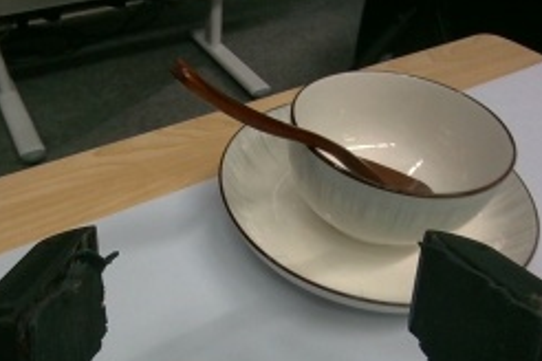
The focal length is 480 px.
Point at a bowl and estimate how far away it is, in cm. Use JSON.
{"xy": [413, 126], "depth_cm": 28.5}
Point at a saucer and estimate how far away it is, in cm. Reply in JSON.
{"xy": [358, 271], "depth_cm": 26.3}
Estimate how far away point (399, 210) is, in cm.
22.1
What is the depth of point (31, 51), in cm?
174.2
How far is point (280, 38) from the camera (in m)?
1.856
